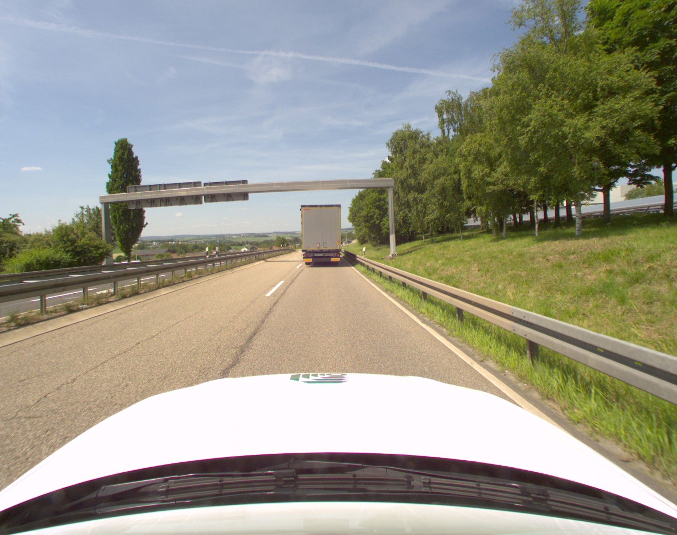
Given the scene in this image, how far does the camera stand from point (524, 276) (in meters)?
11.8

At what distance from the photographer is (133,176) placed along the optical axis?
3279cm

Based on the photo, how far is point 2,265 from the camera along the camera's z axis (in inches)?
924

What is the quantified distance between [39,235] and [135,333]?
26.8 metres

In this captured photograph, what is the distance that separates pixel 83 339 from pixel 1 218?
3227cm

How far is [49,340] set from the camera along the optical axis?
566 centimetres

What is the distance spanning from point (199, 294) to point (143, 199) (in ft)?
73.0

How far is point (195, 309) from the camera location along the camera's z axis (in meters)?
8.26

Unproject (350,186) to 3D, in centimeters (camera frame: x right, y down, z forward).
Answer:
(85, -648, 2789)

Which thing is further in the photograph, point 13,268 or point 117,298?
point 13,268

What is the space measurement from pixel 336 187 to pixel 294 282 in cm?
1580

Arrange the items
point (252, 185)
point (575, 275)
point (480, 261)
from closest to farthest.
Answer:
point (575, 275) < point (480, 261) < point (252, 185)

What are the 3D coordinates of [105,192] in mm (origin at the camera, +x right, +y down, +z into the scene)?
(-23215, -7313, 32383)

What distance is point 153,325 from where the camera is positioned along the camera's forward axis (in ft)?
21.8

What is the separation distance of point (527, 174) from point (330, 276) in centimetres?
968

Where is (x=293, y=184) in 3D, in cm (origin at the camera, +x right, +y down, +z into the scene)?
(-377, -674, 2798)

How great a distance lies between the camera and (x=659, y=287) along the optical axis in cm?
777

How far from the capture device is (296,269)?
20.7m

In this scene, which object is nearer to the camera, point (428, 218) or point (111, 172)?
point (428, 218)

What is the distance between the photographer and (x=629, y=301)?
25.0 ft

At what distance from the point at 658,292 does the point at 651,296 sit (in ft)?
0.69

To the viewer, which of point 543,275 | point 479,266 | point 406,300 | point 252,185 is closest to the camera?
point 406,300

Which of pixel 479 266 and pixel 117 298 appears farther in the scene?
pixel 479 266
